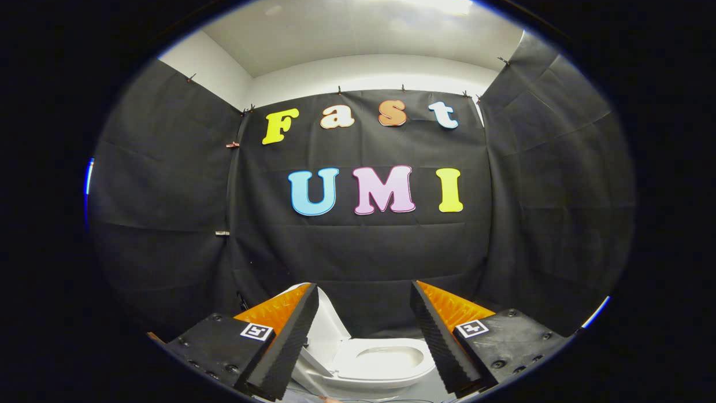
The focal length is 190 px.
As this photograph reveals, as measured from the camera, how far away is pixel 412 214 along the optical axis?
1.056 metres

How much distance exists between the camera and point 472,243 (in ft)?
3.320

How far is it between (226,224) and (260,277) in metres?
0.480

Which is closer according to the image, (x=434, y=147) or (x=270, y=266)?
(x=270, y=266)

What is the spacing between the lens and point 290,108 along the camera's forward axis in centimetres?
140.6

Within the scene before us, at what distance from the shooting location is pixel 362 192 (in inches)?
43.32

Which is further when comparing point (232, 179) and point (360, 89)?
point (360, 89)

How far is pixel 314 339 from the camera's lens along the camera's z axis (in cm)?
48.7

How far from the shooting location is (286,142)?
126.8 cm

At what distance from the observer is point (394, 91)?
1.407 m

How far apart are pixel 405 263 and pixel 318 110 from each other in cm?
144.7

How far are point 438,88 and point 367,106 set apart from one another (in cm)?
84.5

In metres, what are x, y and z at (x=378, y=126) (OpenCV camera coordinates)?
(0.146, -0.626, 1.270)

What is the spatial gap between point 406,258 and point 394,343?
55.3 centimetres

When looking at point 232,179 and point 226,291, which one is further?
point 232,179

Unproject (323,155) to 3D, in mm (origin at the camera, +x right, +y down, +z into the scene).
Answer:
(-225, -350, 1203)

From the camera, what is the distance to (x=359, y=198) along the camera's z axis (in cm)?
109.0

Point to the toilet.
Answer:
(389, 363)
